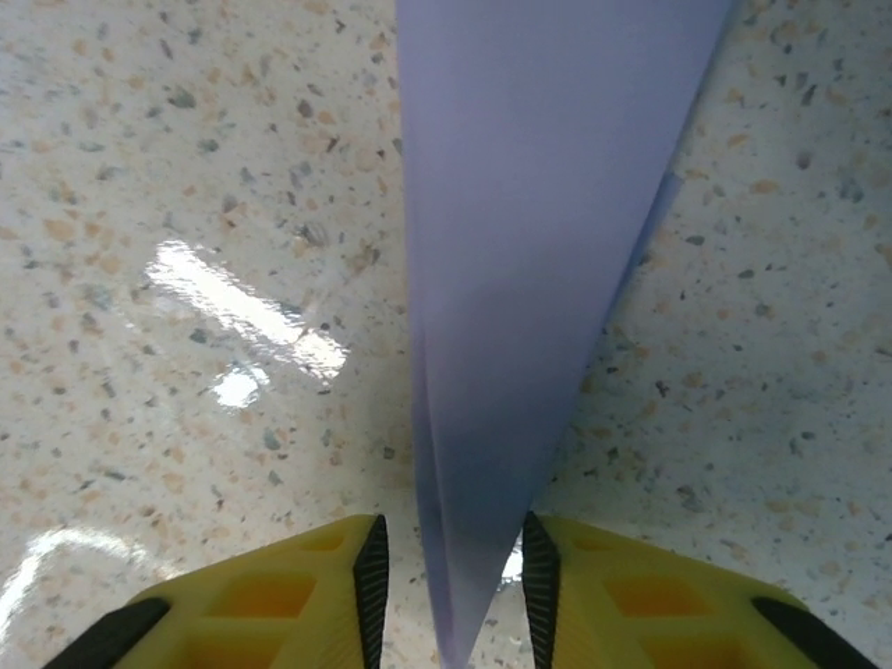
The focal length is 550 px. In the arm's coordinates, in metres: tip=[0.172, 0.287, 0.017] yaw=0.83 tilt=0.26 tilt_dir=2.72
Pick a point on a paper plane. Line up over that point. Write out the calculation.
Paper plane: at (528, 252)
Spot straight below the gripper: (459, 517)
Offset right in the picture ~ 0.012 m
Offset up in the picture ~ 0.049 m
Picture right, in the arm's axes = (cos(yaw), sin(yaw)) = (cos(0.83), sin(0.83)) = (0.675, 0.738)
Picture up, in the arm's axes = (-sin(yaw), cos(yaw)) = (-0.738, 0.675)
Move = offset right * picture right + offset up * picture up = 0.012 * (0.675, 0.738) + 0.049 * (-0.738, 0.675) = (-0.028, 0.042) m
New position = tip + move = (0.172, 0.287) + (-0.028, 0.042) = (0.144, 0.329) m
Distance to move = sqrt((-0.028)**2 + 0.042**2) = 0.050 m
Lined up to begin with (within 0.02 m)? 0.050 >= 0.02, so no
